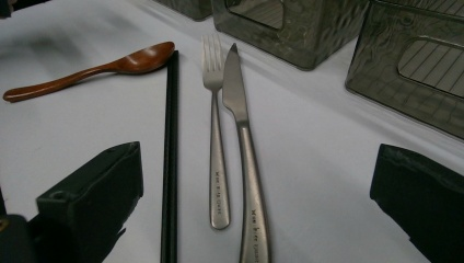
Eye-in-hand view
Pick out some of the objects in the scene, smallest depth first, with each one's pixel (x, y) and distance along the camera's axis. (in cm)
- silver table knife: [255, 247]; 13.5 cm
- black chopstick: [169, 236]; 14.4 cm
- transparent gray plastic bin: [382, 41]; 16.7 cm
- transparent gray plastic bin: [303, 34]; 20.9 cm
- brown wooden spoon: [148, 59]; 25.2 cm
- silver fork: [212, 58]; 26.3 cm

